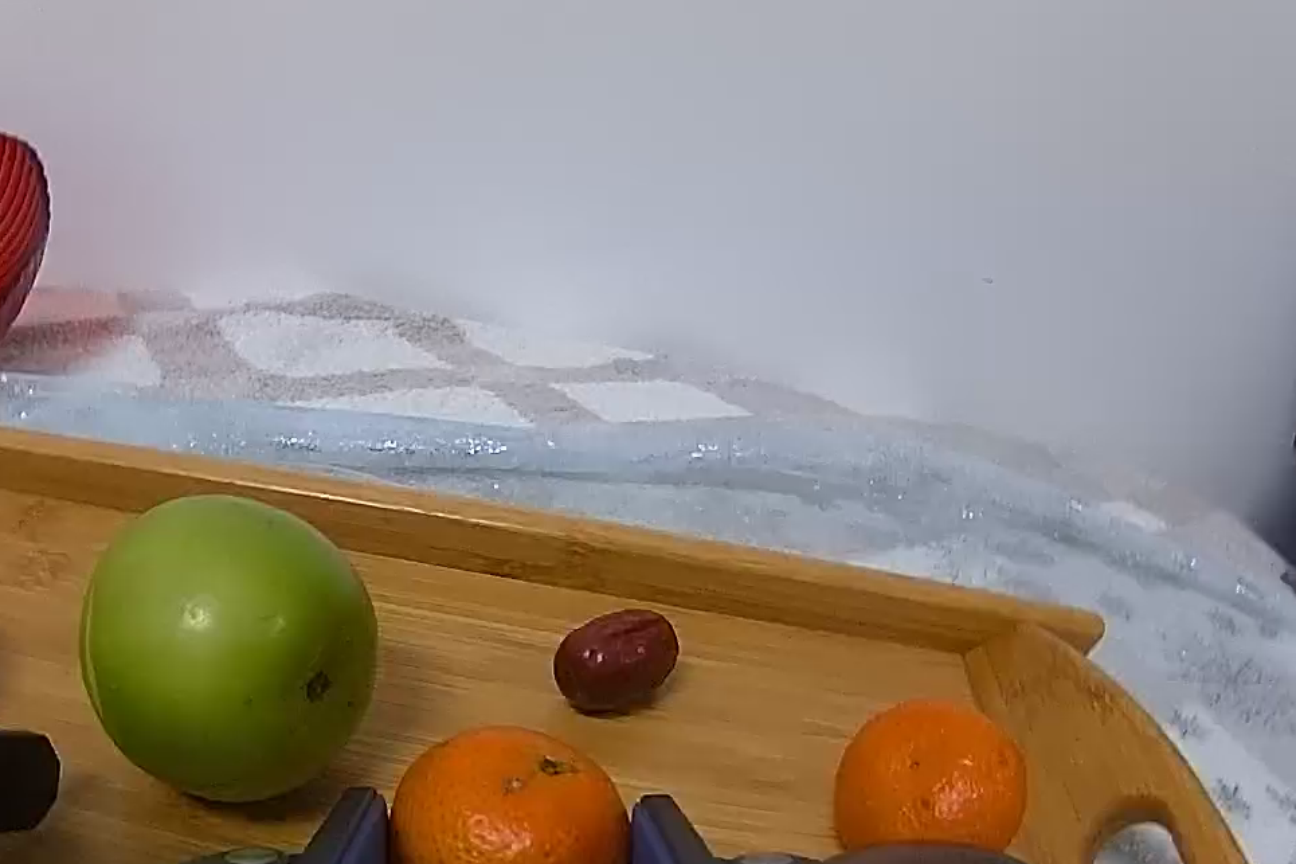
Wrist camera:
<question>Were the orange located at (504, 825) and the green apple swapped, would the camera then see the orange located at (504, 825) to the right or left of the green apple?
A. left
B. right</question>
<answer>A.</answer>
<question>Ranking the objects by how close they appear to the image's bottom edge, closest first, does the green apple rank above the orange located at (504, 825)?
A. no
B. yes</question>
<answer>A.</answer>
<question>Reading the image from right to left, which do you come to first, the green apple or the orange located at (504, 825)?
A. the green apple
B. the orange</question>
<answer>B.</answer>
